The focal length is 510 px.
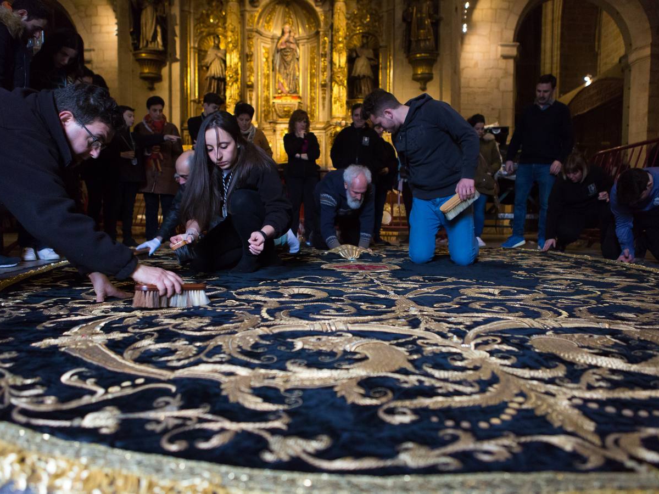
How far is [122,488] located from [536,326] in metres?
1.57

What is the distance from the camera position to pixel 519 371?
1433 mm

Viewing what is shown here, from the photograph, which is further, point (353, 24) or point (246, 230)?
point (353, 24)

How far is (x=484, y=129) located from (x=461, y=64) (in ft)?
14.5

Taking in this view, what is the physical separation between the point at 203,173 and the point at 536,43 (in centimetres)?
1900

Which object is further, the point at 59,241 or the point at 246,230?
the point at 246,230

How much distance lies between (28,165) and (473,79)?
1054 centimetres

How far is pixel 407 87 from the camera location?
10514mm

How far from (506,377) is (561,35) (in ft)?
65.3

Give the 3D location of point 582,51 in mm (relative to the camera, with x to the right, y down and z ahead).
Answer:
(9112, -7051, 18038)

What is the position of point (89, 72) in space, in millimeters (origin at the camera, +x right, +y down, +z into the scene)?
(-2341, -1706, 4990)

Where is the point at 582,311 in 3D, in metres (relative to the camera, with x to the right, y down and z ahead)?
(1.13, 0.29, 2.24)

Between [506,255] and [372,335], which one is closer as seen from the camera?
[372,335]

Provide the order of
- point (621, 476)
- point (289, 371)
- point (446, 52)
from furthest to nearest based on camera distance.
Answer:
1. point (446, 52)
2. point (289, 371)
3. point (621, 476)

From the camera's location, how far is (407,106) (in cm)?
416

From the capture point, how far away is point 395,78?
416 inches

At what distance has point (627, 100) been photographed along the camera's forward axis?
11.3 metres

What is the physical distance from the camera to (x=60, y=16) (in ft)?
51.0

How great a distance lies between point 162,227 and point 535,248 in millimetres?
4559

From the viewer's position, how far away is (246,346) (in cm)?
168

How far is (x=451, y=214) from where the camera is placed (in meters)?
3.90

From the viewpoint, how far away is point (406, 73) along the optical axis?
10.5 metres

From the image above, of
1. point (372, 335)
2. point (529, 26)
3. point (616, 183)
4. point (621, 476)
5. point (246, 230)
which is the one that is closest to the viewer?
point (621, 476)
